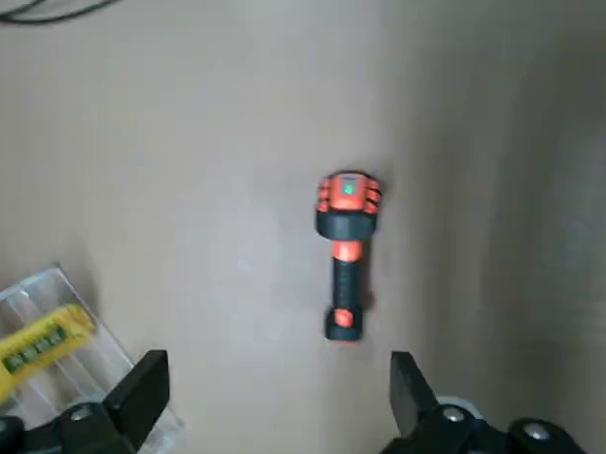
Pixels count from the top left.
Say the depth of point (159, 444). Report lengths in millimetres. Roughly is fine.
571 mm
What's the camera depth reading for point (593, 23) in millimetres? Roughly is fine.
414 mm
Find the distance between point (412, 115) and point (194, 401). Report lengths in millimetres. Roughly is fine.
505 mm
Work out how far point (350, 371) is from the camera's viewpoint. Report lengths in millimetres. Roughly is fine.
519 mm
